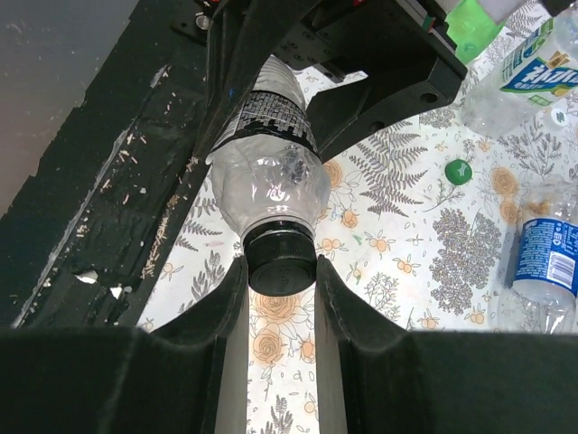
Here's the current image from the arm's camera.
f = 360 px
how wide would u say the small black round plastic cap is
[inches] 1.1
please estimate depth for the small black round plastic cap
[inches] 5.3
